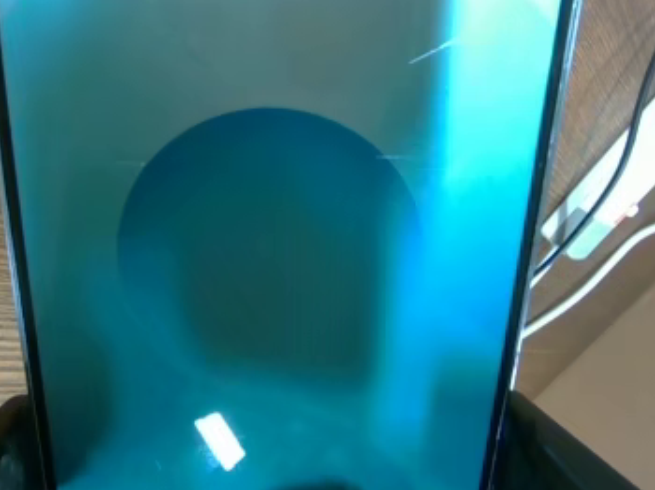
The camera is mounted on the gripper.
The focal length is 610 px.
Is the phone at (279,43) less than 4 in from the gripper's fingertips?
Yes.
